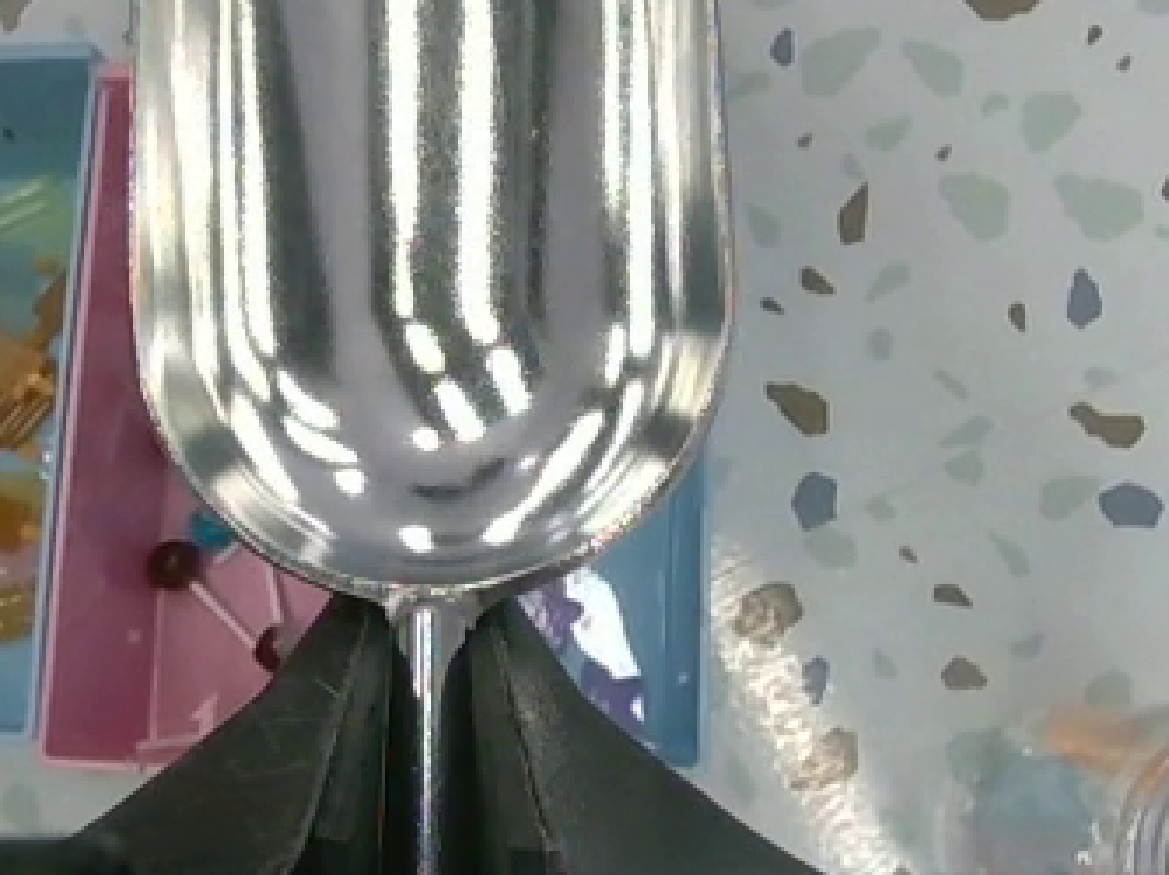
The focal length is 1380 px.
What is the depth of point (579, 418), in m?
0.124
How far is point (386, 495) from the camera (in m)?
0.124
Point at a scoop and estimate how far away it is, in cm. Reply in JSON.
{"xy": [432, 229], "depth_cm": 12.4}
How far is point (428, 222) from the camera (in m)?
0.124
